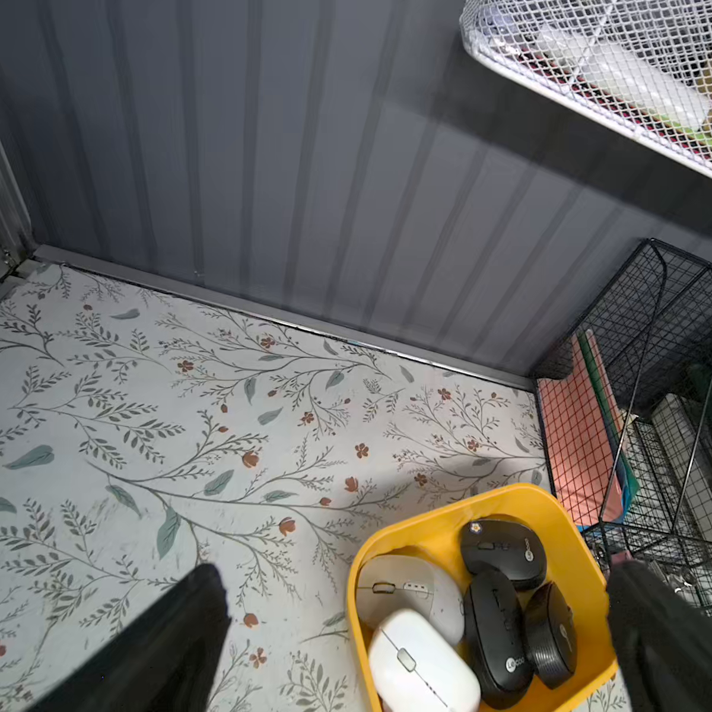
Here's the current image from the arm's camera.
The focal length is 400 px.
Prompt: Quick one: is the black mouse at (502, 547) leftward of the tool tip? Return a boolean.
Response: False

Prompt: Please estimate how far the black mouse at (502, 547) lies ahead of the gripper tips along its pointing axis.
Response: 8.5 inches.

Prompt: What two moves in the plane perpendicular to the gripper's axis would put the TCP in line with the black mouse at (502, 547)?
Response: Right: 3.6 inches, then down: 10.1 inches.

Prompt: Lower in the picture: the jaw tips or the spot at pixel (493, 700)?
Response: The spot at pixel (493, 700).

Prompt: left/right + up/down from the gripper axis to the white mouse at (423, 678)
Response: Right: 0.3 inches, then down: 9.7 inches.

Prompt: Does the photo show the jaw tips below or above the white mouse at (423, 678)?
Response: Above.

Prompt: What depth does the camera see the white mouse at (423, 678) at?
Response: 11.7 inches.

